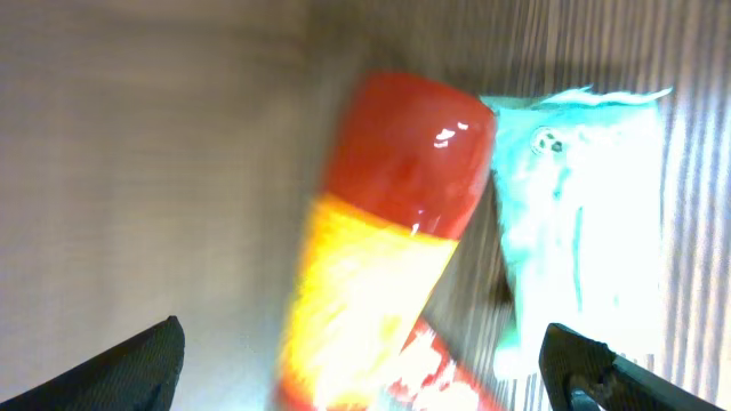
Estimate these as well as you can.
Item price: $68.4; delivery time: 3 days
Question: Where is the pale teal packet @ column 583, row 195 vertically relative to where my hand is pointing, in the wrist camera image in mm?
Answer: 10 millimetres up.

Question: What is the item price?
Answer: The item price is $68.4.

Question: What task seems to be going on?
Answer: Reaching to pick up a small item

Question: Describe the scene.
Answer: A blurry close-up shows a glossy cylindrical object, dark red at one end and yellow along its body, lying on a brownish-grey surface. Beside it is a pale teal packet with a crinkled edge, and part of a red and white item shows below. Two dark gripper tips reach in at the lower corners.

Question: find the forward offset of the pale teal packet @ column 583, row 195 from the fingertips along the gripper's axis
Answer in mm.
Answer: 71 millimetres.

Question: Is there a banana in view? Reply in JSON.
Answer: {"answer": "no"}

